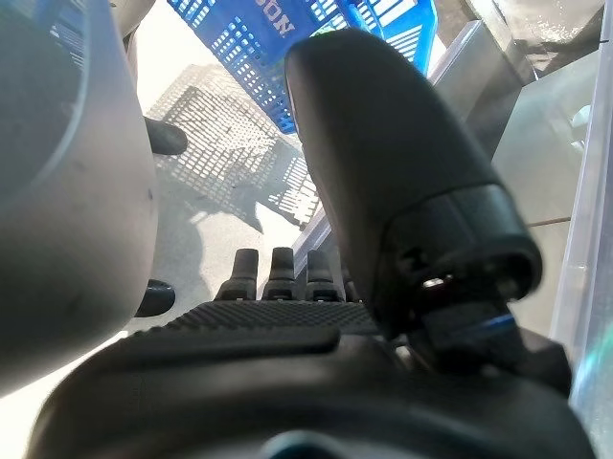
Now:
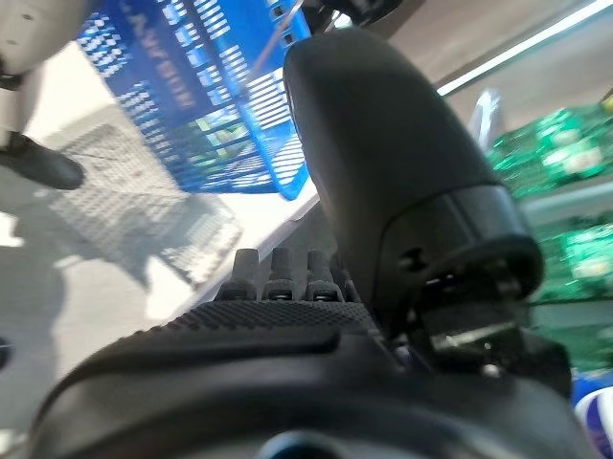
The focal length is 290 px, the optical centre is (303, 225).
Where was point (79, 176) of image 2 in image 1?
[184, 141]
